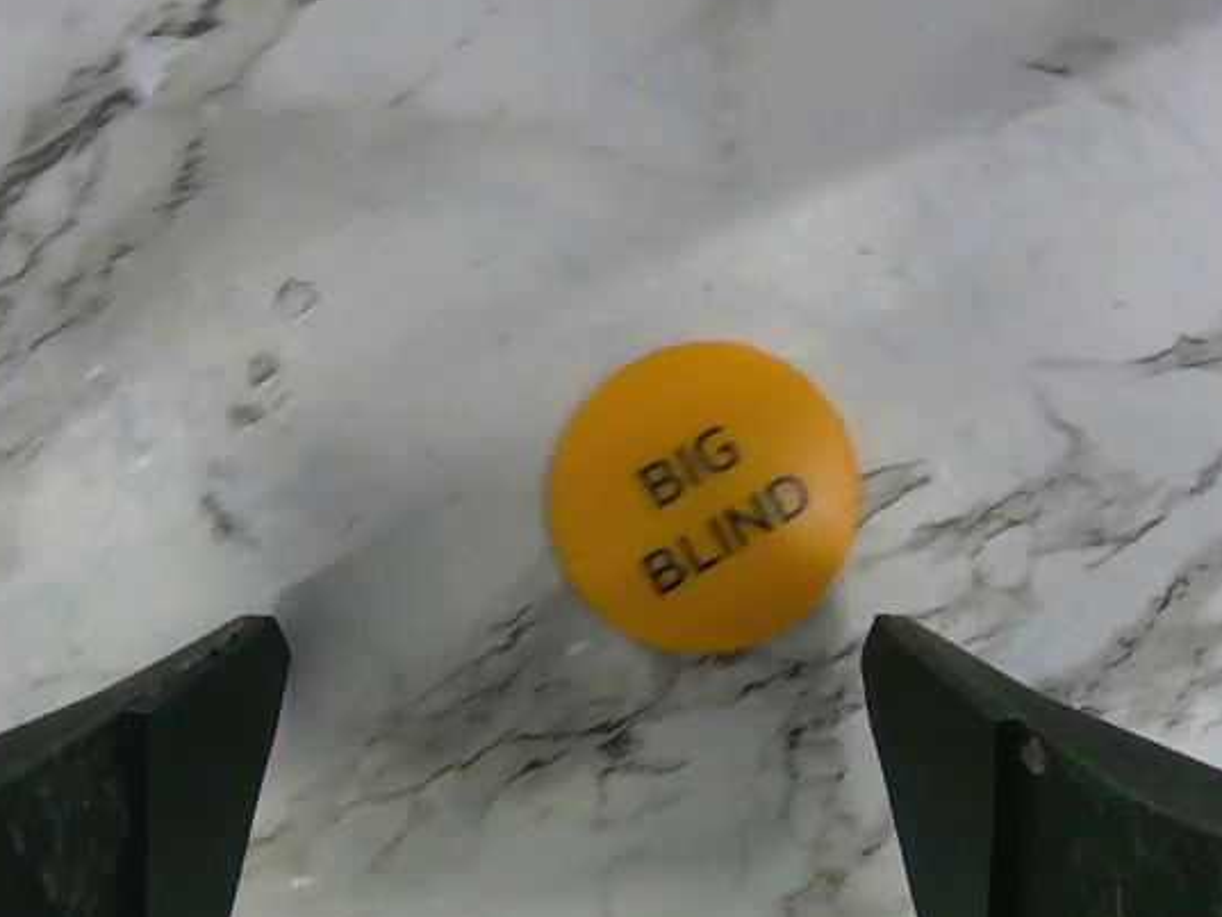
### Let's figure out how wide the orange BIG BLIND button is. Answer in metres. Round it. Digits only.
0.05

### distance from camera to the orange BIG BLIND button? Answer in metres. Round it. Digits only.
0.15

